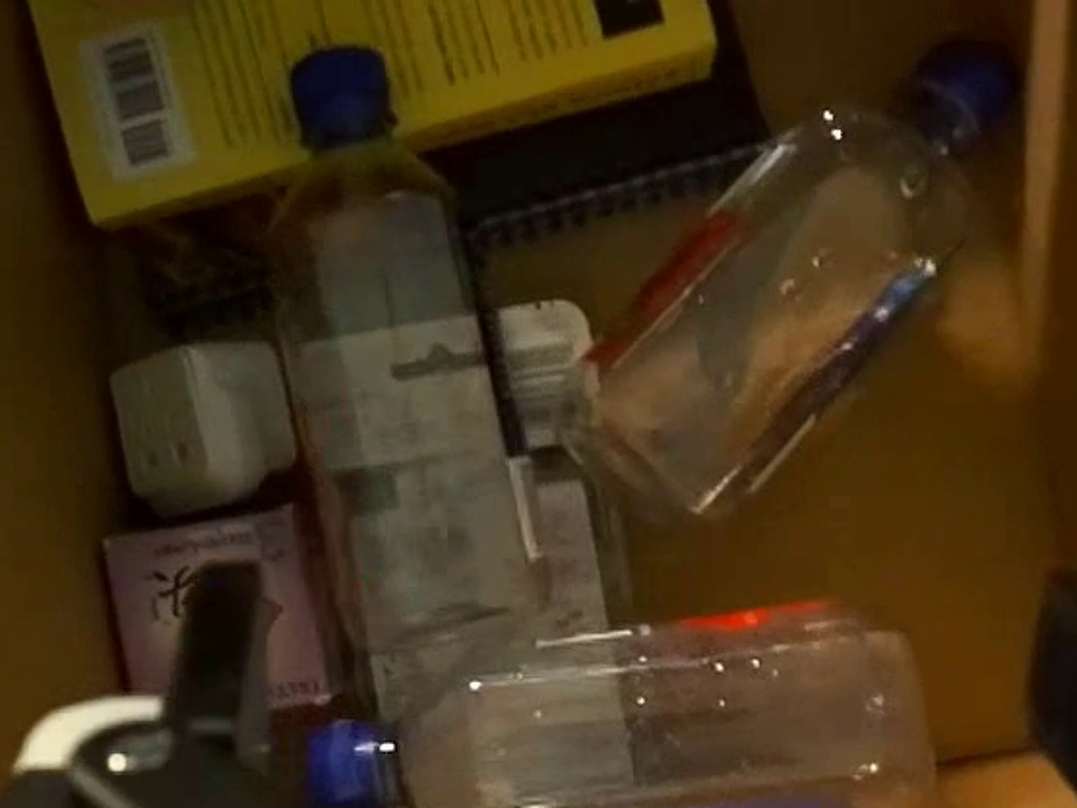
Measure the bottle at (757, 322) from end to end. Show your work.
True size ≈ 18.5 cm
Opposite edges: (615, 487), (992, 50)
Apparent size = √((992 − 615)² + (487 − 50)²) = 577 px
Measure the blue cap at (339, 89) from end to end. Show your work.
True size ≈ 3.0 cm
Opposite edges: (331, 48), (351, 143)
Apparent size = √((351 − 331)² + (143 − 48)²) = 97 px
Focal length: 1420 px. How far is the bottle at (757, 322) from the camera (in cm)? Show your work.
Distance = focal length × true size ÷ apparent size = 1420 × 18.5 ÷ 577 = 45.5 cm
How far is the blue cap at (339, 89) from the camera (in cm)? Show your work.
Distance = focal length × true size ÷ apparent size = 1420 × 3.0 ÷ 97 = 43.9 cm
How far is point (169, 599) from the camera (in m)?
0.44
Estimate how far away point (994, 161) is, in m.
0.47
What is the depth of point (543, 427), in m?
0.47
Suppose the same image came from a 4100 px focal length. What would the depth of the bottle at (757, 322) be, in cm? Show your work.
Distance = focal length × true size ÷ apparent size = 4100 × 18.5 ÷ 577 = 131.5 cm
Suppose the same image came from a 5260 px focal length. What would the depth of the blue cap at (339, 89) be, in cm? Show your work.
Distance = focal length × true size ÷ apparent size = 5260 × 3.0 ÷ 97 = 162.7 cm
